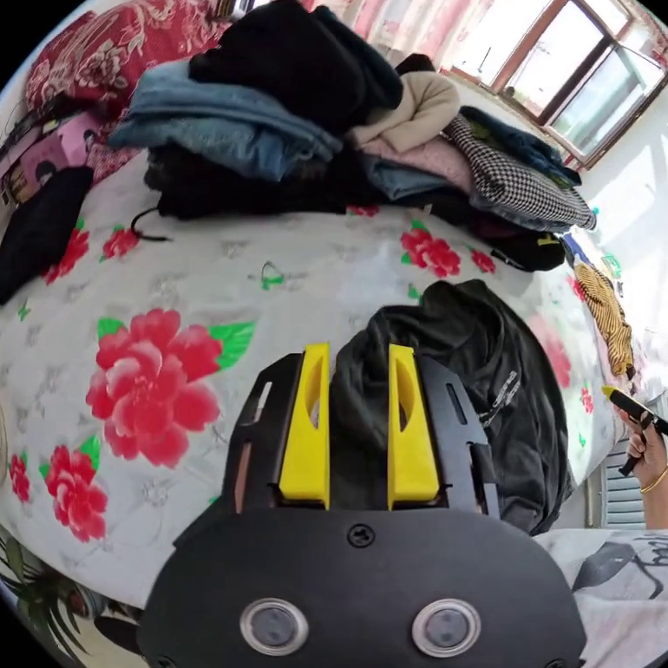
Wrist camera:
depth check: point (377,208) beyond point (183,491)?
Yep.
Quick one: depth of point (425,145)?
443 mm.
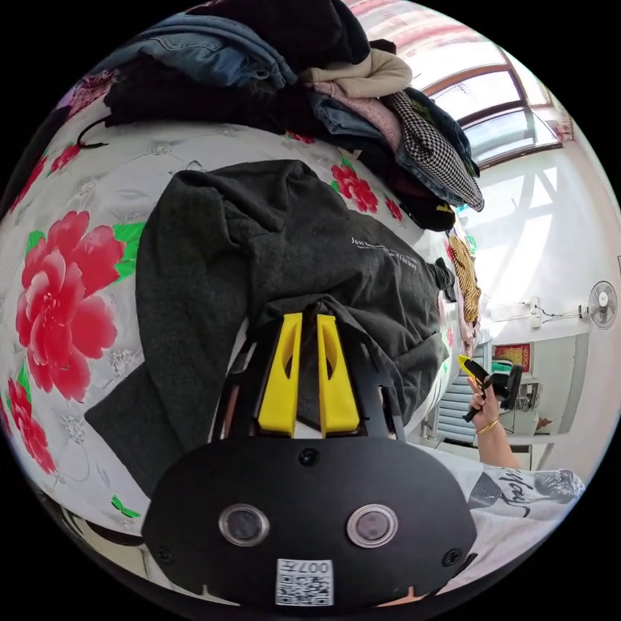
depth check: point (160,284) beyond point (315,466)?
Yep.
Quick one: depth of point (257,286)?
182 mm.
